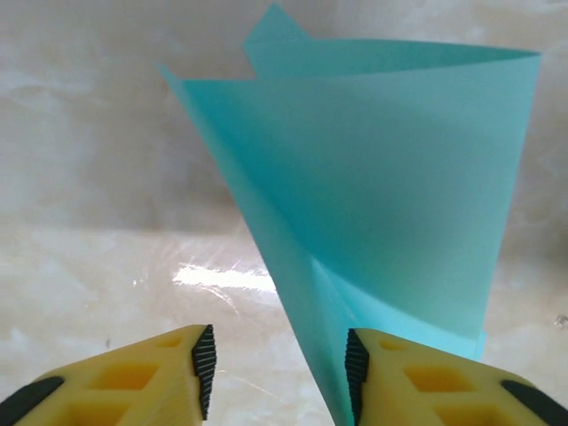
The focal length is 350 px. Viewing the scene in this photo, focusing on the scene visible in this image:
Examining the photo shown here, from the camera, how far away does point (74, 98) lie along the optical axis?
0.108 meters

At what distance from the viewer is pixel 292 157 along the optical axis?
4.55 inches

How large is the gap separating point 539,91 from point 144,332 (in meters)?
0.166

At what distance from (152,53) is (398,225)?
0.324 ft

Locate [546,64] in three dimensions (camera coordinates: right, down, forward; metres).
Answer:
(0.087, -0.049, 0.112)

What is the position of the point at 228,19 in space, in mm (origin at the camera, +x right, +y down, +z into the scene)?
(-15, -59, 103)

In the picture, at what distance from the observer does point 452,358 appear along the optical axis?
0.072m

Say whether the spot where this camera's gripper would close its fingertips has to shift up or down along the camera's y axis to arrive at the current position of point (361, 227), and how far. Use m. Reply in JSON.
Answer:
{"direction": "up", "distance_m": 0.030}

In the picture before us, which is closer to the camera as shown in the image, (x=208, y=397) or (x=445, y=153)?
(x=208, y=397)

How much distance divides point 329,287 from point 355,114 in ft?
0.207

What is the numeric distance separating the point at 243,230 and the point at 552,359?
14.8cm

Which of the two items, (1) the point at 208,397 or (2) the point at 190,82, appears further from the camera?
(2) the point at 190,82

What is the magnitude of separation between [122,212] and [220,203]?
1.34 inches

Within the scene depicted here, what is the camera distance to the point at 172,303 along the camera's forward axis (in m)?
0.133

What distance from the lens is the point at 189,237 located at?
0.125m

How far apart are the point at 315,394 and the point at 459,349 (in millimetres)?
64

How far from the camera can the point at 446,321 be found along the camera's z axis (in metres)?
0.139

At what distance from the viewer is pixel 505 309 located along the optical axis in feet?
0.467

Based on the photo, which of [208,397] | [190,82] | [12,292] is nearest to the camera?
[208,397]

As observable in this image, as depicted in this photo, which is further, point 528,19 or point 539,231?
point 539,231

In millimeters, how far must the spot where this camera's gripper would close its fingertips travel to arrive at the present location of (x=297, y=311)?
40

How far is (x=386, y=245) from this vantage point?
126mm

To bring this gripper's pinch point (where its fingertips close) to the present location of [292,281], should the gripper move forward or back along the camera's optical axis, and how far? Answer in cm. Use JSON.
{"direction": "forward", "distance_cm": 3.6}

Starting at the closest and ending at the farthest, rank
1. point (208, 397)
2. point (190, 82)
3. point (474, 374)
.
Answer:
point (474, 374)
point (208, 397)
point (190, 82)

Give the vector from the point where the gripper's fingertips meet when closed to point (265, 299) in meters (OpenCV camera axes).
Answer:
(-0.006, -0.002, 0.041)

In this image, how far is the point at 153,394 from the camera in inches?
2.33

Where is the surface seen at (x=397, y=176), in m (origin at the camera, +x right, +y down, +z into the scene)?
(0.040, -0.014, 0.118)
